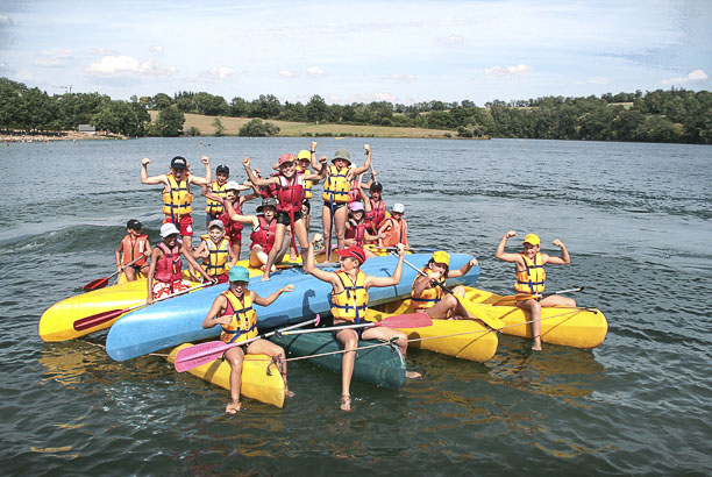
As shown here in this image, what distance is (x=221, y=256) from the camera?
903cm

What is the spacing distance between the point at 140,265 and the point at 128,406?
3.64 meters

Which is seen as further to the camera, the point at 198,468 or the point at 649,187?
the point at 649,187

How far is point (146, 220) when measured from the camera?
65.6 feet

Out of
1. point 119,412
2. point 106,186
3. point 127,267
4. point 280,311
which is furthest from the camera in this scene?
point 106,186

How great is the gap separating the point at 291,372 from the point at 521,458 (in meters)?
3.33

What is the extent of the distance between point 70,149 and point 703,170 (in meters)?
62.2

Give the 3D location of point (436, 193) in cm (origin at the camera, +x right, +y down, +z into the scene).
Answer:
(423, -234, 2862)

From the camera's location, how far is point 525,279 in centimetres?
853

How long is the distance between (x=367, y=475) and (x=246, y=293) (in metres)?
2.47

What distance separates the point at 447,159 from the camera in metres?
52.8

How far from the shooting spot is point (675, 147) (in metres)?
74.6

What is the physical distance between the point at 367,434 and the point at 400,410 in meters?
0.68

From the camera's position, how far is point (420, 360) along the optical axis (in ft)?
27.3

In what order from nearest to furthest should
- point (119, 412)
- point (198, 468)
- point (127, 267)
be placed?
point (198, 468) < point (119, 412) < point (127, 267)

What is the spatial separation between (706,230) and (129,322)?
19.2 m

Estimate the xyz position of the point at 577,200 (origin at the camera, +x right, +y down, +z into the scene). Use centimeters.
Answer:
(1057, -180, 2611)

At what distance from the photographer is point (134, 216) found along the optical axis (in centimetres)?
2075

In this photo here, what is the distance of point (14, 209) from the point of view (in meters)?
21.5

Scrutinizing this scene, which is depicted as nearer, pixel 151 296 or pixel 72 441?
pixel 72 441

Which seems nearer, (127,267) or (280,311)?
(280,311)

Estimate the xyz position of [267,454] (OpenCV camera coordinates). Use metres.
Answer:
(-0.96, 2.32, 5.88)

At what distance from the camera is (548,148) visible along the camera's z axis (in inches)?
3044
